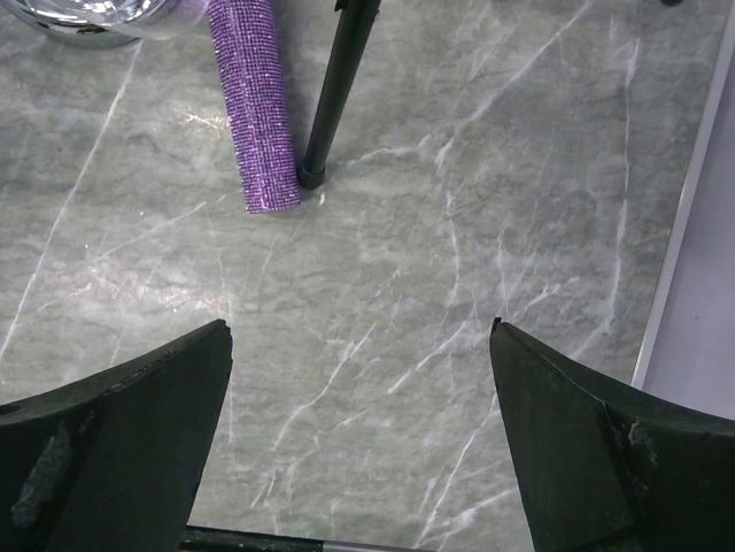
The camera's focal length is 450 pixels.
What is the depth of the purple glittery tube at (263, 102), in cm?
27.8
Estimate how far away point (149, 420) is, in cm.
9.6
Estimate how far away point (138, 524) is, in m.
0.09
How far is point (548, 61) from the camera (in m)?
0.31
